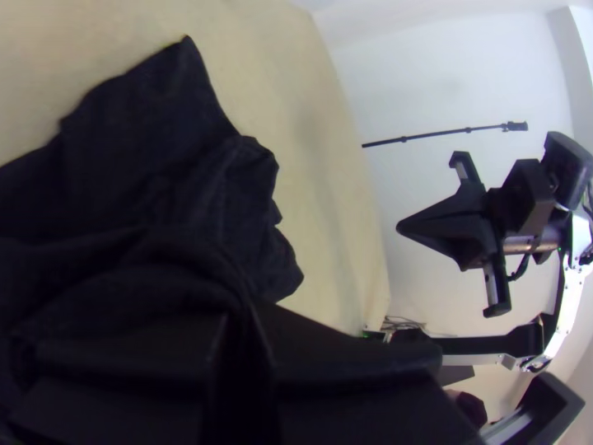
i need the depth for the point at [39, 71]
11.1 centimeters, roughly.
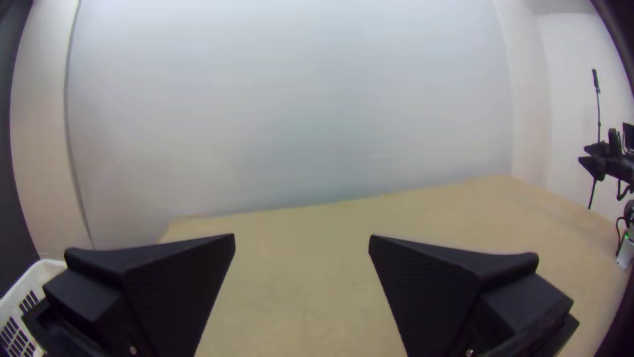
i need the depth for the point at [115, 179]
49.9 centimeters, roughly.
